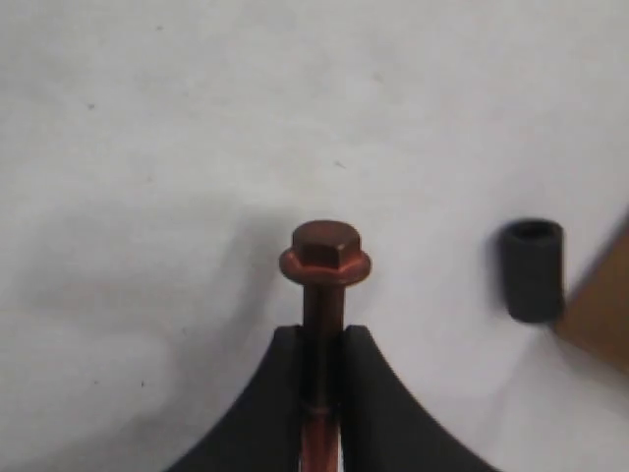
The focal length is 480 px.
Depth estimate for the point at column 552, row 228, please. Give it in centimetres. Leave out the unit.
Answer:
16.1
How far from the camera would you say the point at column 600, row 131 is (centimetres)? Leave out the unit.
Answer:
18.2
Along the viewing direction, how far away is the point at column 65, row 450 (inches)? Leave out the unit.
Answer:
5.5
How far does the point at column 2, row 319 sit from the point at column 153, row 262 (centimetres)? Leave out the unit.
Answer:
3.8
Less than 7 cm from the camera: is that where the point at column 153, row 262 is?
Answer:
No
